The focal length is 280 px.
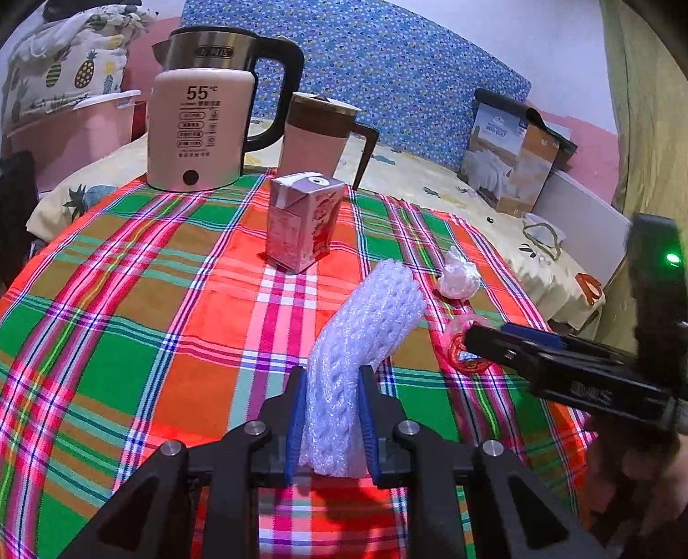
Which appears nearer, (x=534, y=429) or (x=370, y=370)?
(x=370, y=370)

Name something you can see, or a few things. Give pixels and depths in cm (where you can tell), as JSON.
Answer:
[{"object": "kettle", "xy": [200, 128], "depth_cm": 26.1}, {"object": "plaid cloth", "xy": [132, 329], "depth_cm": 13.5}, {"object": "crumpled pink wrapper", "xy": [462, 342]}, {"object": "white foam net", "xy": [359, 342]}]

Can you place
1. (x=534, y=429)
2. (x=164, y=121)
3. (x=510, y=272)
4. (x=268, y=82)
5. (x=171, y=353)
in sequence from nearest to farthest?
1. (x=171, y=353)
2. (x=534, y=429)
3. (x=164, y=121)
4. (x=510, y=272)
5. (x=268, y=82)

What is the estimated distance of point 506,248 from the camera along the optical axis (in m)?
0.706

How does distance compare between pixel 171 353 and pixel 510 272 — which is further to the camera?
pixel 510 272

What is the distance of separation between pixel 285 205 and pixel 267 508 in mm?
189

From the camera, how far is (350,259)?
0.868 feet

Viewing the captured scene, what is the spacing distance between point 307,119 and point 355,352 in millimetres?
287

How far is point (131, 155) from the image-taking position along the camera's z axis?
54.9 cm

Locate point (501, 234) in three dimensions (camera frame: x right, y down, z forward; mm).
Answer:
(528, -159, 826)

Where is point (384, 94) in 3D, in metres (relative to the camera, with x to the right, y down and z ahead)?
(0.210, -0.947, 1.192)

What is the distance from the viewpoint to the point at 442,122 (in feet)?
4.294

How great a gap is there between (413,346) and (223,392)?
13.4 cm

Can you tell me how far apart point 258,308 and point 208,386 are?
0.222 ft

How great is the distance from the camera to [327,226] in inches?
9.12

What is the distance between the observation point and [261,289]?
0.651 ft

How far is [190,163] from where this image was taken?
0.280 metres

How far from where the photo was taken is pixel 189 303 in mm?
168
